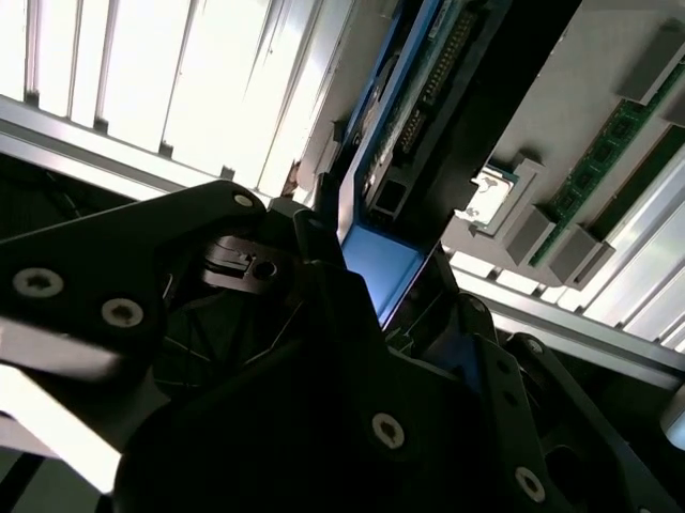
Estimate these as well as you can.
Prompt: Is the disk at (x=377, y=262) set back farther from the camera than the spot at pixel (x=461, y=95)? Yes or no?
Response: yes

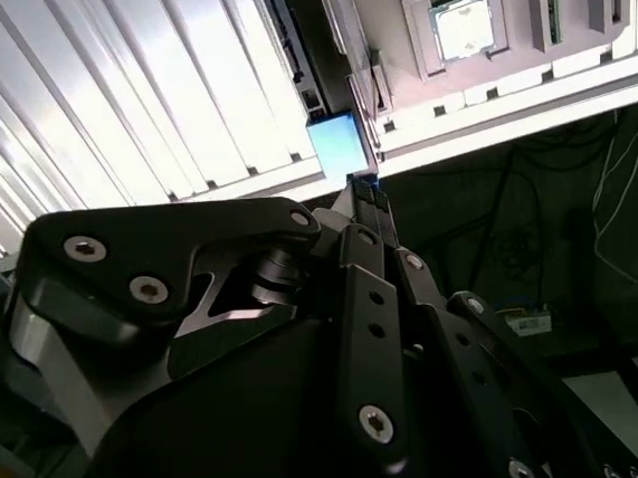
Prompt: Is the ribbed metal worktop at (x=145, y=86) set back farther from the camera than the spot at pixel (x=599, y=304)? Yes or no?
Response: no

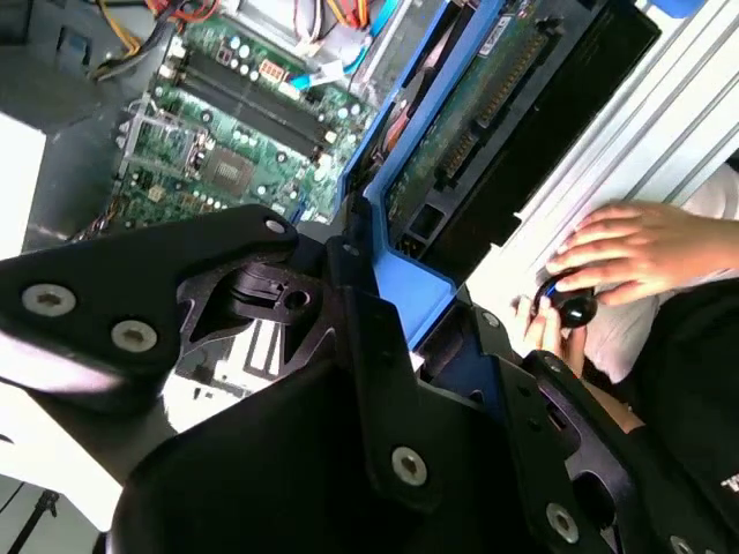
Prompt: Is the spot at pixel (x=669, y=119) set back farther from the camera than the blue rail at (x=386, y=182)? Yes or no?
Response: yes

